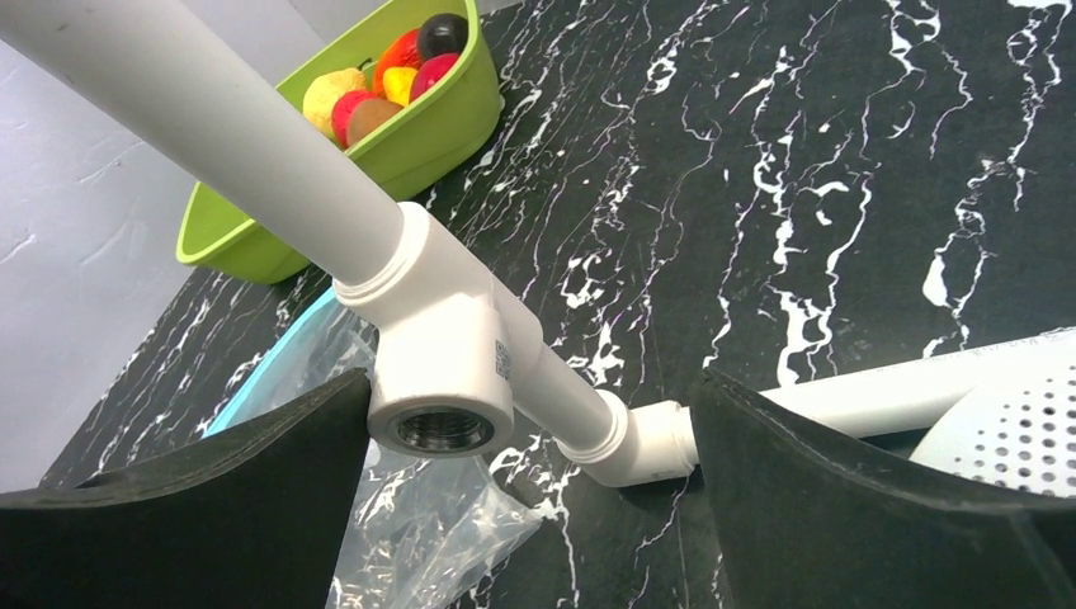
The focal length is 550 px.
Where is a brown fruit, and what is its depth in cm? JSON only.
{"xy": [368, 117], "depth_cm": 47.6}
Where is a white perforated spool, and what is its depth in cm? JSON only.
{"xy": [999, 440], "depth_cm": 14.8}
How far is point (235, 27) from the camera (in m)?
0.733
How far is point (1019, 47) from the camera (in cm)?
28.6
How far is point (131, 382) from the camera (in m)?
0.605
